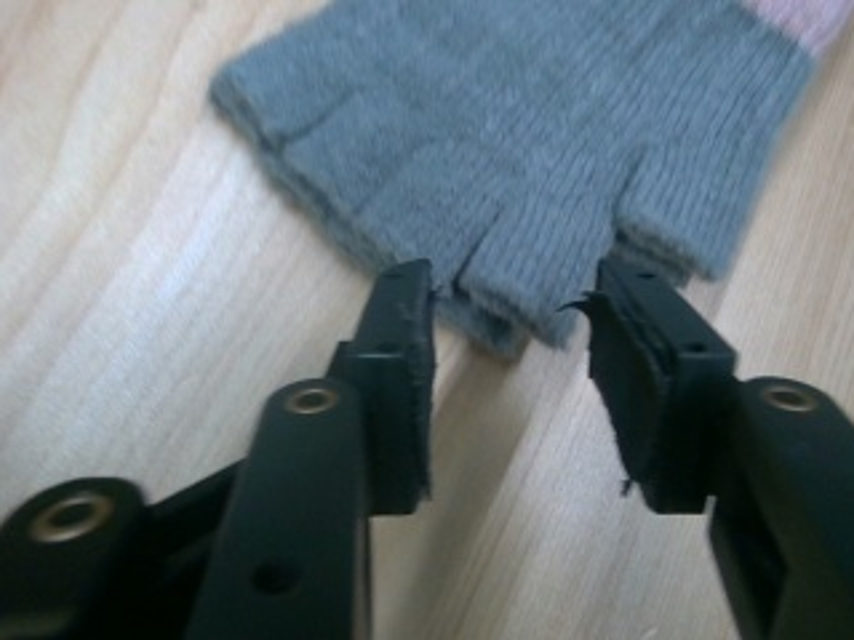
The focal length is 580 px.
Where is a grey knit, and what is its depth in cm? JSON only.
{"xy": [505, 140], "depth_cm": 13.7}
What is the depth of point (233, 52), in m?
0.143
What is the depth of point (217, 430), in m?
0.116
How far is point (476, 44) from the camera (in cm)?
14.5
